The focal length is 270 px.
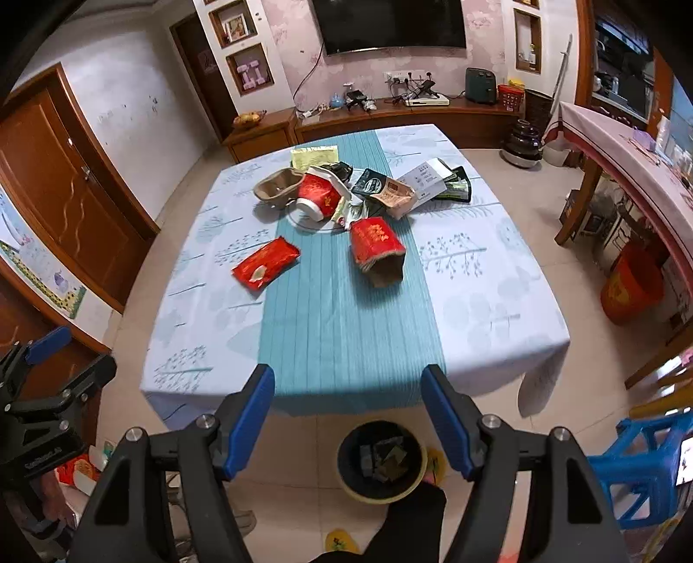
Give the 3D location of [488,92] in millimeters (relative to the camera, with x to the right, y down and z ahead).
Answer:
(1074, -1565, 1339)

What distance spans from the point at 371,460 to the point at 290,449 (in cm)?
29.9

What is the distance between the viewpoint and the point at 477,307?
0.990 feet

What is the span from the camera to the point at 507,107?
1344mm

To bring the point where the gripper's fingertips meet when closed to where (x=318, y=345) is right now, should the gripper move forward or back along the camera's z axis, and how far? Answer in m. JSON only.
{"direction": "forward", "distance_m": 0.187}

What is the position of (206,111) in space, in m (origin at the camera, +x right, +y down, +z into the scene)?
(-1.851, -2.445, 2.458)

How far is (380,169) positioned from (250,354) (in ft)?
1.405

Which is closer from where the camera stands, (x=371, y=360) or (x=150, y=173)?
(x=371, y=360)

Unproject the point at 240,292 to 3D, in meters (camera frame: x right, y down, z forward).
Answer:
(-0.167, -0.009, 0.388)

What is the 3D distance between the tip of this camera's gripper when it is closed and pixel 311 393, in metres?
0.180

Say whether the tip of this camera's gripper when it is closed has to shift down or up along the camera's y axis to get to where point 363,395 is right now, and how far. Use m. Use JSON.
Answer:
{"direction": "down", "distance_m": 0.077}

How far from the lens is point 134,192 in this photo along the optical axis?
163.5 cm

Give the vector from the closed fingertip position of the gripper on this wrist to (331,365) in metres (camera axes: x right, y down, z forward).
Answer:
(-0.020, 0.042, 0.170)

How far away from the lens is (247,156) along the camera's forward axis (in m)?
1.555

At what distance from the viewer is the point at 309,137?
160.4cm

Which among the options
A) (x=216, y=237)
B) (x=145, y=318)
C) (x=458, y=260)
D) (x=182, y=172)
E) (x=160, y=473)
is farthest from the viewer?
(x=182, y=172)

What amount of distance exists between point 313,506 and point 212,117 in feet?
13.081

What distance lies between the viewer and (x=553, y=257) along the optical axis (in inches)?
40.69

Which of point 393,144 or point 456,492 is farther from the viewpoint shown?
point 456,492

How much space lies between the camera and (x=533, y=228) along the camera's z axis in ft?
3.797

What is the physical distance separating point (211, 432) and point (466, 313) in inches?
11.83

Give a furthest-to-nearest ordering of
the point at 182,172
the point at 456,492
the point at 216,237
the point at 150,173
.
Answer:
the point at 182,172, the point at 150,173, the point at 456,492, the point at 216,237

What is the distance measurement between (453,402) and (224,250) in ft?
1.555

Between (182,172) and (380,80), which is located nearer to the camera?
(380,80)

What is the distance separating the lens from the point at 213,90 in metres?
2.259

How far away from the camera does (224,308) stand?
0.378 meters

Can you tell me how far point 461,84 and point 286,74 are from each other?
4.613ft
